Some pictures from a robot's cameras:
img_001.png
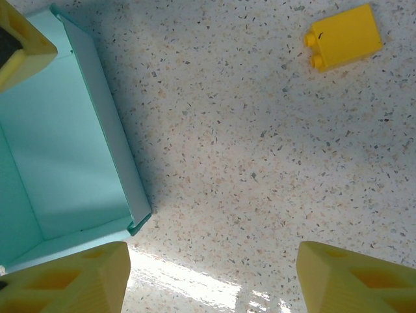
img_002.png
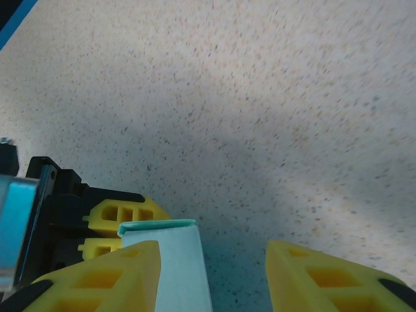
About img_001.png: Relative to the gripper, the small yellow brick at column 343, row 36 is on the right.
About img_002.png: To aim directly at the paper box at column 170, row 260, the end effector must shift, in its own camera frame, down.
